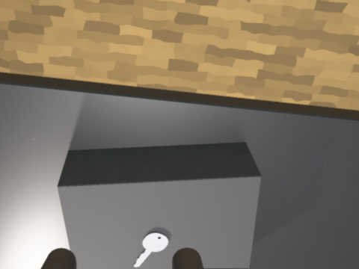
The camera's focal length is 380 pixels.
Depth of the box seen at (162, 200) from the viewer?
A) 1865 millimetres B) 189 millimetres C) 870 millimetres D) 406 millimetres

D) 406 millimetres

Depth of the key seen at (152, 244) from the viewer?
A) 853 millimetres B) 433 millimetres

B) 433 millimetres

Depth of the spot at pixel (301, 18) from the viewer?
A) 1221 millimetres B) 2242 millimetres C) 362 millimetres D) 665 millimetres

A) 1221 millimetres

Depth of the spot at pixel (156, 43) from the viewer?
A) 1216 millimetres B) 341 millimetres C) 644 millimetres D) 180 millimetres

A) 1216 millimetres

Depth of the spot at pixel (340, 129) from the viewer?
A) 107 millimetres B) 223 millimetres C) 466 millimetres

C) 466 millimetres

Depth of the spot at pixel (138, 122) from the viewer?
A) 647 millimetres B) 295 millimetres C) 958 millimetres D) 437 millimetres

D) 437 millimetres

